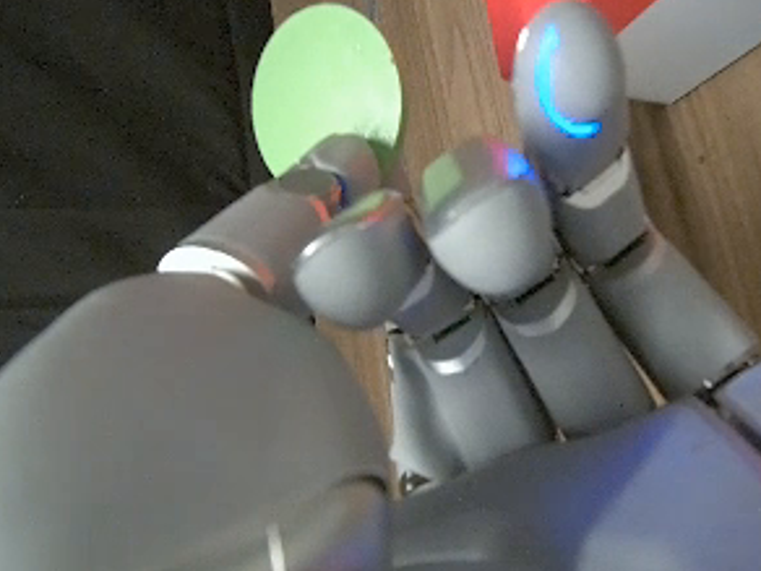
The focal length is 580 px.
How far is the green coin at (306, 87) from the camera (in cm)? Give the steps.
Actual size ≈ 3.5 cm
Edges: (254, 90), (400, 83)
Size in pixels = √((400 - 254)² + (90 - 83)²) = 146 px
Depth = focal length · actual size / size in pixels = 580 · 3.5 / 146 = 13.9 cm
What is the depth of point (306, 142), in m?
0.130
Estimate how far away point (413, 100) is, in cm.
41.5
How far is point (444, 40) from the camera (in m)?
0.373
